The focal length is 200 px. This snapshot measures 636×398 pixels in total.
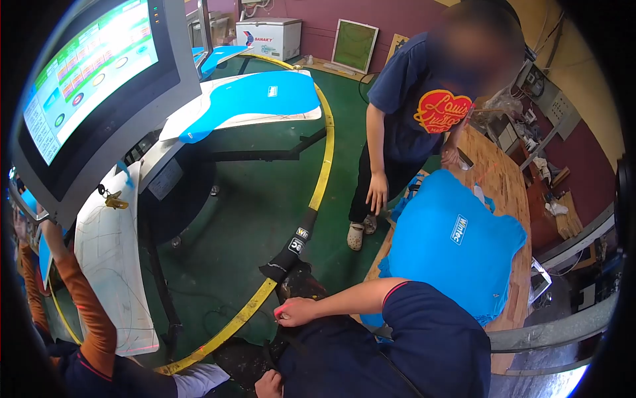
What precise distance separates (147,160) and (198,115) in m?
0.365

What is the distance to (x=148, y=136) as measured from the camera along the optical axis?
123.7cm

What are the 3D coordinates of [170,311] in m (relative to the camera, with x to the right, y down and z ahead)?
(-0.760, 0.537, 0.702)

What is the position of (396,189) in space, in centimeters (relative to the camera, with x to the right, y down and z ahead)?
(40.8, -8.3, 104.2)

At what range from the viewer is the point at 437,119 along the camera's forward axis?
1.901 feet

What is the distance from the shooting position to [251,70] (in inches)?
68.44

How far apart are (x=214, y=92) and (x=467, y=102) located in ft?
4.276

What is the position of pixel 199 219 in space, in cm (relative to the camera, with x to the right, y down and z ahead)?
(-95.5, 11.3, 139.1)

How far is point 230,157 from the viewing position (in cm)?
118.2

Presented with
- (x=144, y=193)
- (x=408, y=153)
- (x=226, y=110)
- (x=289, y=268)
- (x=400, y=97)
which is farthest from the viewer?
(x=144, y=193)

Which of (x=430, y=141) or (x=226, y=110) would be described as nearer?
(x=430, y=141)

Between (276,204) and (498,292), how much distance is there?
1498 millimetres

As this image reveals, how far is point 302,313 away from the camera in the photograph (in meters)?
0.508

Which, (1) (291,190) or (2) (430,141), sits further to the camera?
(1) (291,190)

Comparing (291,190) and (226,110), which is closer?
(226,110)

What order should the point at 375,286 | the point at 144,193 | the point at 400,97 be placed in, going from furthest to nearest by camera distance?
the point at 144,193 → the point at 400,97 → the point at 375,286

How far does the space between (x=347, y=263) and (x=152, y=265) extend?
127.7cm

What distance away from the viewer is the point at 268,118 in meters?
0.841

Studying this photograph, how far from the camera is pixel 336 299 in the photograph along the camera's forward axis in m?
0.473

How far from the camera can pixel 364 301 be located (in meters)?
0.415

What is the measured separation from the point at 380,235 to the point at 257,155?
41.07 inches

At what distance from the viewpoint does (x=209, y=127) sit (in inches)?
31.41

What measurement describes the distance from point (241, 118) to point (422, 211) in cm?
83.9
